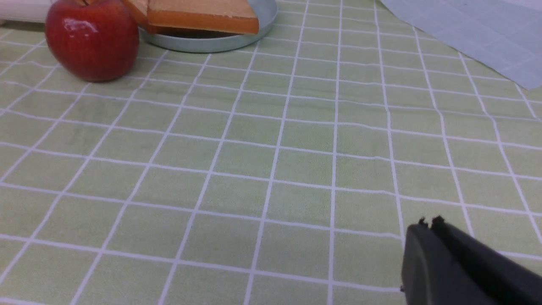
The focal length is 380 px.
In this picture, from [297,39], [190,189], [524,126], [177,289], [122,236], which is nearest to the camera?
[177,289]

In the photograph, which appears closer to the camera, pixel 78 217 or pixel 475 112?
pixel 78 217

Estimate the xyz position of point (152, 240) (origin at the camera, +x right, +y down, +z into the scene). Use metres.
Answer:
(-0.082, 0.053, 0.251)

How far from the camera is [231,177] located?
0.29m

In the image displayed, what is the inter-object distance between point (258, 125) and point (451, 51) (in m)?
0.27

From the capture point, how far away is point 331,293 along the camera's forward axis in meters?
0.23

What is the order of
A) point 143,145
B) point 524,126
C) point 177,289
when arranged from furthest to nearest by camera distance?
point 524,126, point 143,145, point 177,289

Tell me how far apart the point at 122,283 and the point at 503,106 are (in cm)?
37.2

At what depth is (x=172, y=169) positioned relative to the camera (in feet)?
0.98

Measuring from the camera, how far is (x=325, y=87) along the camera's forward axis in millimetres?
394

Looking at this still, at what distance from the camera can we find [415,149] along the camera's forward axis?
327 millimetres

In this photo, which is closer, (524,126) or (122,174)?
(122,174)

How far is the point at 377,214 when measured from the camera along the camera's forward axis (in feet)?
0.90

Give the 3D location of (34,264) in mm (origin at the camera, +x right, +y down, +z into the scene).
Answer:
(-149, 64, 234)

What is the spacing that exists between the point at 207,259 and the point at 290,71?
24.1cm

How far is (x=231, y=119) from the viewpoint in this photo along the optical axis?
13.74 inches

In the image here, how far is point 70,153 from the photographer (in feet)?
1.01

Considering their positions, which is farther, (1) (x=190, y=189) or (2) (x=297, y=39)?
(2) (x=297, y=39)

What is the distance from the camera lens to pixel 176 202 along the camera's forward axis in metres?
0.28

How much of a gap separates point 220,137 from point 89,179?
10.6 cm

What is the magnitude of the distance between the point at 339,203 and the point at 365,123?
102 millimetres

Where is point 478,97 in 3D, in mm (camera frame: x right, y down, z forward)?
(203, -63, 392)

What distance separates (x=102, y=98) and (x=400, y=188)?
0.915 feet
